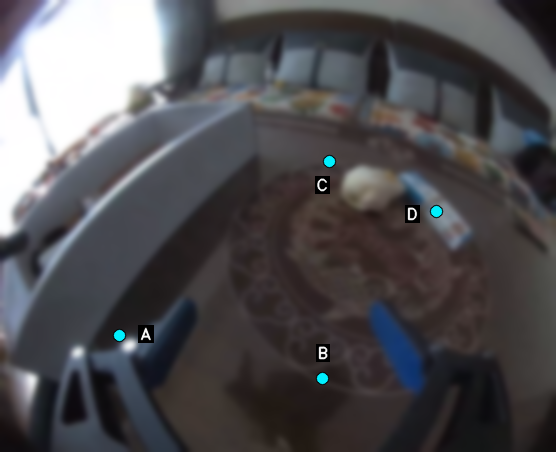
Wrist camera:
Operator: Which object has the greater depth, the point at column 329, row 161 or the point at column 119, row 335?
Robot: The point at column 329, row 161.
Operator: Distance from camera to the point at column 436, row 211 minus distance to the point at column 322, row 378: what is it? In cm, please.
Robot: Roughly 8.5 cm.
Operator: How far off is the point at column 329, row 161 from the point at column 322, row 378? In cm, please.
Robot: Roughly 32.1 cm.
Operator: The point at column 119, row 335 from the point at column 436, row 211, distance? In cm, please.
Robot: Roughly 42.8 cm.
